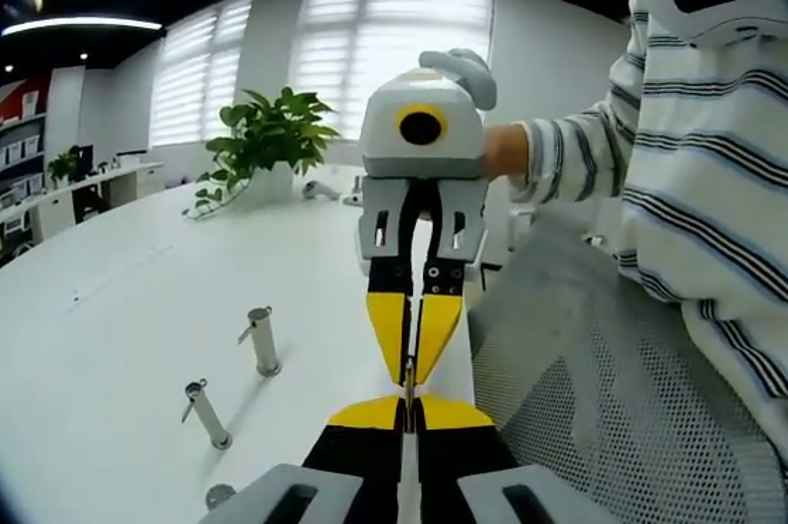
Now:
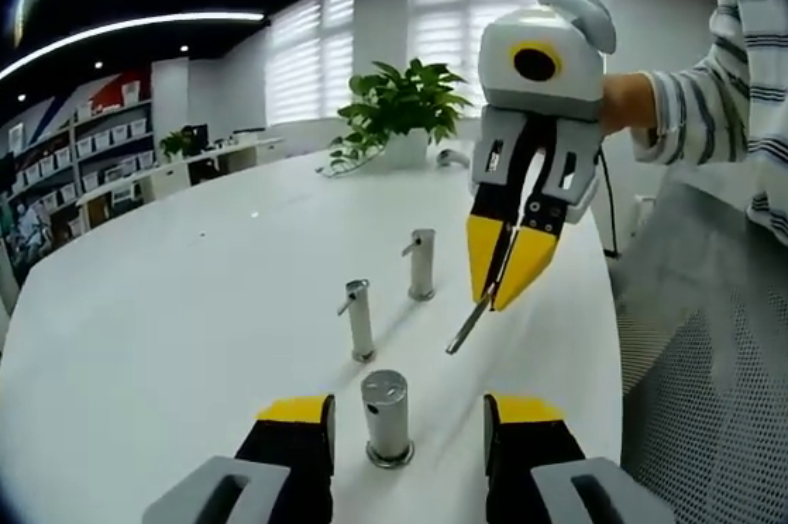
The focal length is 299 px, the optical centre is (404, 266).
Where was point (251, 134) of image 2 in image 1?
[133, 157]
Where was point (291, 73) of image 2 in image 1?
[177, 91]
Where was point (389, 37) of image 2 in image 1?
[276, 55]
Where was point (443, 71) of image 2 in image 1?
[313, 100]
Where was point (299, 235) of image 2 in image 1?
[160, 299]
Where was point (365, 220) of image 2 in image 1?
[222, 276]
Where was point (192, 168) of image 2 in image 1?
[76, 196]
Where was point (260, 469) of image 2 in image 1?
on the gripper
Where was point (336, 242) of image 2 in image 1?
[192, 307]
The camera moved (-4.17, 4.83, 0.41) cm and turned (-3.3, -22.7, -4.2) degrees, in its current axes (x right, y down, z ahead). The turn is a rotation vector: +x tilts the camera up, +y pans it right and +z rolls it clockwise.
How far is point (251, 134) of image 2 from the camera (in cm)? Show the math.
In image 1: (133, 157)
Lens distortion: too large to triangulate
Depth by eye ≈ 325.2 cm
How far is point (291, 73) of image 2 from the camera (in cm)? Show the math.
In image 1: (177, 91)
Lens distortion: too large to triangulate
Depth by eye ≈ 310.5 cm
